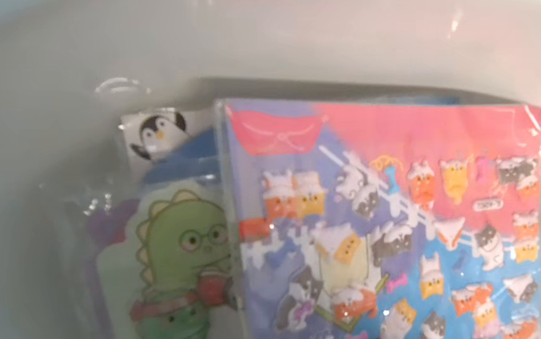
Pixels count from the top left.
- Estimate the true distance between point (x=502, y=272) and the stickers at (x=391, y=262). Tell me briefly.
- 3.6 cm
- What distance is the stickers at (x=391, y=262) from the camera at? Tell me briefly.
- Looks like 10.4 cm.
- How far is point (x=505, y=313) from me, looking through this camera? Tell me briefly.
- The depth is 10.9 cm.
